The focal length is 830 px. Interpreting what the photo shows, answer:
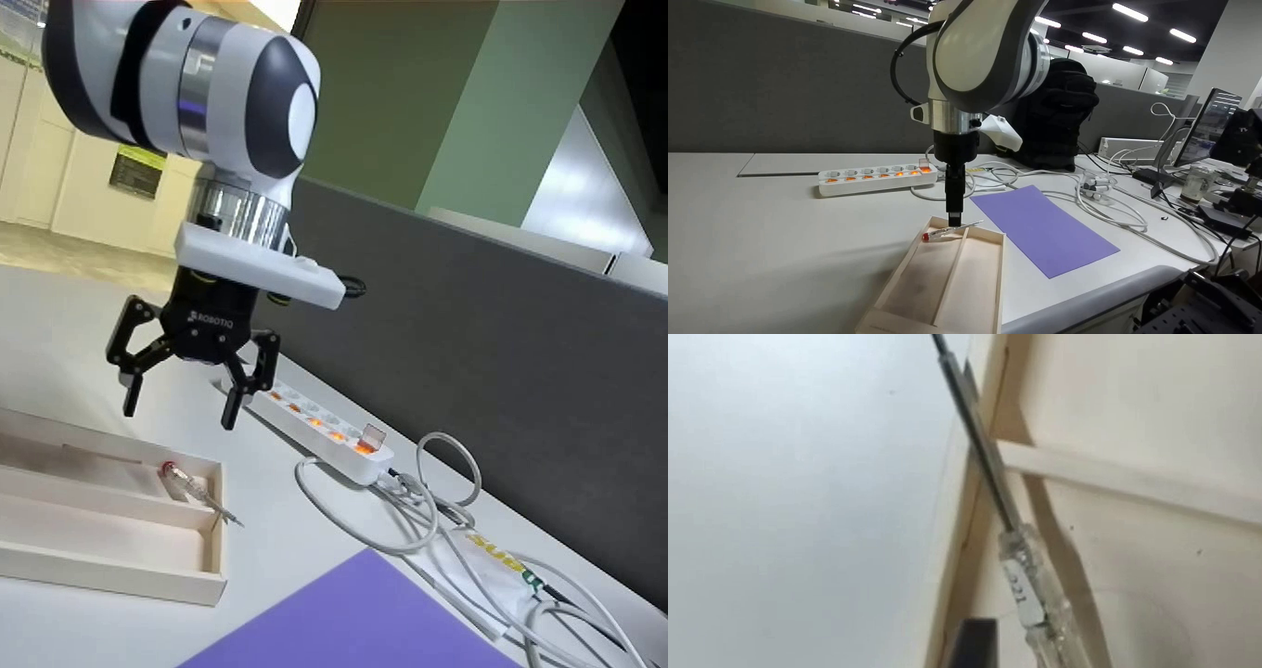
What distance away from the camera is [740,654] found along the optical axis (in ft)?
0.879

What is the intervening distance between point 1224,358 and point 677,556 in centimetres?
17.5

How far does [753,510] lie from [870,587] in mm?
42

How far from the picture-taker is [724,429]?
0.849 feet

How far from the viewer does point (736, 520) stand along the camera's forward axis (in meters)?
0.262

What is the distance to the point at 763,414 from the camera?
25.7 centimetres

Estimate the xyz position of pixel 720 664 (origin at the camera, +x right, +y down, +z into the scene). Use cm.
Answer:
(-7.6, 5.2, 26.9)

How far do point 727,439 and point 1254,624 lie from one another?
168mm

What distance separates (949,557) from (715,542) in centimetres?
7.8

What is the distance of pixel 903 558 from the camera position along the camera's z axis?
0.256 meters

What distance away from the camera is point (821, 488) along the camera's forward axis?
257mm

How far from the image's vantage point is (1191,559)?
0.243 meters

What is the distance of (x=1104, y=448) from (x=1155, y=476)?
0.056ft

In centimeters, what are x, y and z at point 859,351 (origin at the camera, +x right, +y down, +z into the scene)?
(-3.0, -4.3, 25.0)

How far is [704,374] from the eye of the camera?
258 millimetres

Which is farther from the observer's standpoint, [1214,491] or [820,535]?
[820,535]

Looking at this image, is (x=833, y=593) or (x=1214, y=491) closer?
(x=1214, y=491)

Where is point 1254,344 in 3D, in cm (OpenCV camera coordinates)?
(8.3, -4.5, 23.3)

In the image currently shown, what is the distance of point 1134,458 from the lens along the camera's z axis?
242 mm

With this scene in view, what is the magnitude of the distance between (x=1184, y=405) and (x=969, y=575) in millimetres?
81
